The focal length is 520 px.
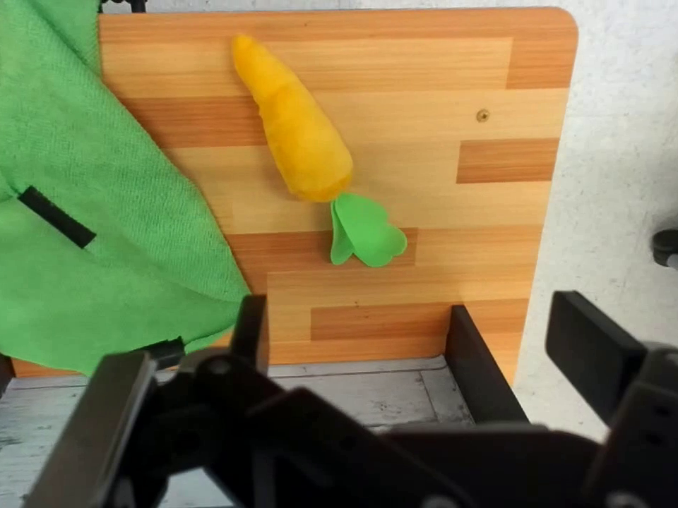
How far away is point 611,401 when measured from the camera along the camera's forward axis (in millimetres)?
130

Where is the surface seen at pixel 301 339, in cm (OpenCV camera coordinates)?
(-2.9, 6.7, 40.4)

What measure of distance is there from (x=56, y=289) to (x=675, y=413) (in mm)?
359

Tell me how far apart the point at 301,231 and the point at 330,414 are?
0.917 ft

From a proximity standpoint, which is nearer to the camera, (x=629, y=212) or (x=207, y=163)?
(x=207, y=163)

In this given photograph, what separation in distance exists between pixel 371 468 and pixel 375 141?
0.289 metres

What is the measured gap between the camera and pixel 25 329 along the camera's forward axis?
352mm

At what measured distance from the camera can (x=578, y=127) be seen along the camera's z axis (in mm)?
926

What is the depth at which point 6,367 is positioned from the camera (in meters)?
0.383

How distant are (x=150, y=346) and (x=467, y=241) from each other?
24.5 cm

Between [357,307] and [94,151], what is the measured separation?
21.0cm

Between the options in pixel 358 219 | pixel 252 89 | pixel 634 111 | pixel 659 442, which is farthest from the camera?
pixel 634 111

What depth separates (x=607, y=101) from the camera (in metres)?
0.911

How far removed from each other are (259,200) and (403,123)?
109mm

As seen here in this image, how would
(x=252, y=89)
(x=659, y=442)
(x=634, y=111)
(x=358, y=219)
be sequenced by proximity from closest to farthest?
(x=659, y=442) → (x=252, y=89) → (x=358, y=219) → (x=634, y=111)

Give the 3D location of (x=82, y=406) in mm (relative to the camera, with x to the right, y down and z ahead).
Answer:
(-49, 29, 98)

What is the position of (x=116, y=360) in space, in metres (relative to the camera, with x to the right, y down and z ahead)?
(-0.048, 0.023, 0.110)

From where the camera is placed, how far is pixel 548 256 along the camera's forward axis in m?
1.031

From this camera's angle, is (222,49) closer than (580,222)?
Yes

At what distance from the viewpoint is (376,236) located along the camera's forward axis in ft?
1.174

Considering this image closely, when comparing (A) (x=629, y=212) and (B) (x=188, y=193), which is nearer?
(B) (x=188, y=193)

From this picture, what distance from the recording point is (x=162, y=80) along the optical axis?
1.042 ft

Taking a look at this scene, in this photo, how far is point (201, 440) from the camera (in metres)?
0.114
